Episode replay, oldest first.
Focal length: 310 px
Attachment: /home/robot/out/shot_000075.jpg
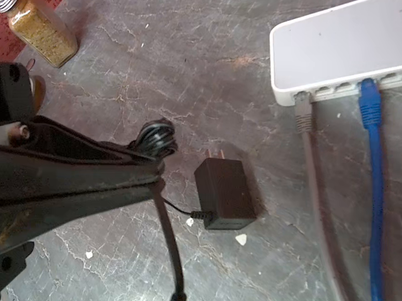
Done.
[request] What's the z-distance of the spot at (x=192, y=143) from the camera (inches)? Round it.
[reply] 12 in
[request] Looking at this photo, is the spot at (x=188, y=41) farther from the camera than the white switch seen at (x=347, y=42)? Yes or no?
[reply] yes
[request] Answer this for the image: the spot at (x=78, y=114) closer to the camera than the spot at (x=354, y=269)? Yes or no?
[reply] no
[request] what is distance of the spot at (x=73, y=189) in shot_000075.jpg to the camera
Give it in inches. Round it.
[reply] 4 in
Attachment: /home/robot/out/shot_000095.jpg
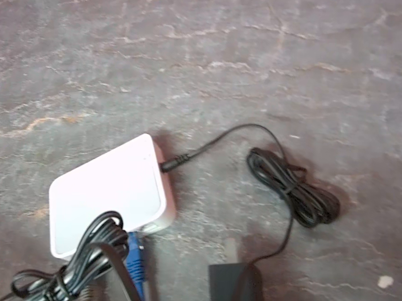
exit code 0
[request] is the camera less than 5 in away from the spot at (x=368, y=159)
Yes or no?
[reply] no
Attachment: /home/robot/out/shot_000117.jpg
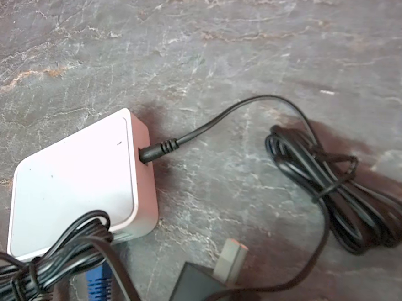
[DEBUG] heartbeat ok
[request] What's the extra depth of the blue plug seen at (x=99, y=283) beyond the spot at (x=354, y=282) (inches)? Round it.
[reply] 1 in
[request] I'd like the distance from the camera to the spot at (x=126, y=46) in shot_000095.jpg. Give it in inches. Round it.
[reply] 13 in
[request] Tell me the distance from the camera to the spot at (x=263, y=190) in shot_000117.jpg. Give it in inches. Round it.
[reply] 6 in
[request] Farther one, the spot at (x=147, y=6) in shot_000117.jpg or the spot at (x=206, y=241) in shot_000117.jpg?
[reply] the spot at (x=147, y=6) in shot_000117.jpg
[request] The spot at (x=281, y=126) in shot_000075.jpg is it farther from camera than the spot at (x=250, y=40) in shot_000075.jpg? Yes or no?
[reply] no
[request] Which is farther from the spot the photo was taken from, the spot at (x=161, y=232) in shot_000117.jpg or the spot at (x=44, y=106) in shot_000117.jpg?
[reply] the spot at (x=44, y=106) in shot_000117.jpg
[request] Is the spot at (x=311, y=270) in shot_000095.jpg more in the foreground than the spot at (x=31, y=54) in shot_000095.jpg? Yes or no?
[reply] yes
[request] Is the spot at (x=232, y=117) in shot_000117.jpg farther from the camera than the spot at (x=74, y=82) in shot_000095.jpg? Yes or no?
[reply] no
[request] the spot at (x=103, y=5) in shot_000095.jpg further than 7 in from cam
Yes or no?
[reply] yes
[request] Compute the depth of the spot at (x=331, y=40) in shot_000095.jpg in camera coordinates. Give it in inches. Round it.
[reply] 10 in
